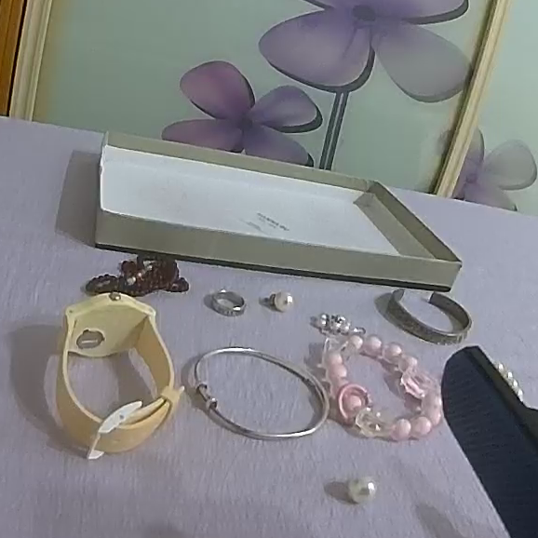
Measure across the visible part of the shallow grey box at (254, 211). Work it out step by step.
Real span ≈ 30.8 cm
Edges: (98, 188), (440, 240)
Span in pixels = √((440 − 98)² + (240 − 188)²) = 346 px
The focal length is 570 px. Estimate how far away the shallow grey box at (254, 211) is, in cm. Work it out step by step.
Distance from the camera = focal length × real span / span in pixels = 570 × 30.8 / 346 = 50.7 cm
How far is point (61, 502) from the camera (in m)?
0.191
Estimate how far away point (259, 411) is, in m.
0.268
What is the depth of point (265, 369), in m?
0.301
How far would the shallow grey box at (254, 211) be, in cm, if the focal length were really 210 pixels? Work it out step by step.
Distance from the camera = focal length × real span / span in pixels = 210 × 30.8 / 346 = 18.7 cm
